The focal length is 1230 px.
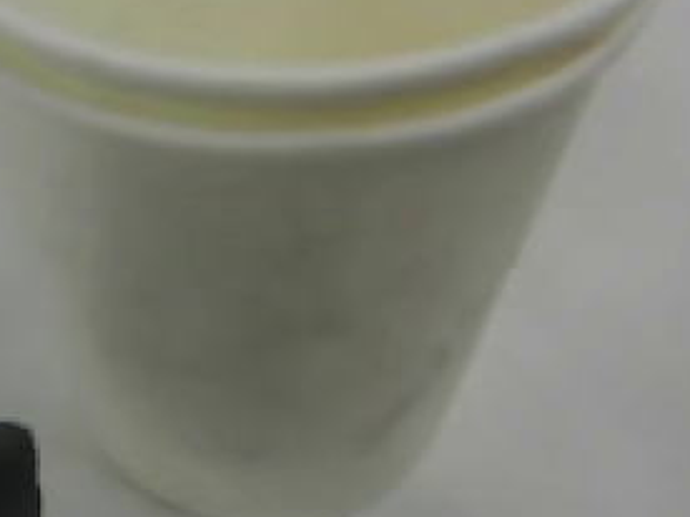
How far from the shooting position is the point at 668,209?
0.627 feet

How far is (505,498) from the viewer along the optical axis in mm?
158

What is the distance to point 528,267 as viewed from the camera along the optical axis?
0.183 meters

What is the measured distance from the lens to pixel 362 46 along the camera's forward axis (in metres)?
0.146

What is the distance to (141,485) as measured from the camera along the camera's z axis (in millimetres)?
155

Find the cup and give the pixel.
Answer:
[274, 129]

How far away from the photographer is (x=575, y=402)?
0.551 feet

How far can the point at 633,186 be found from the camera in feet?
0.635

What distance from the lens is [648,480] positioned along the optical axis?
0.161 meters
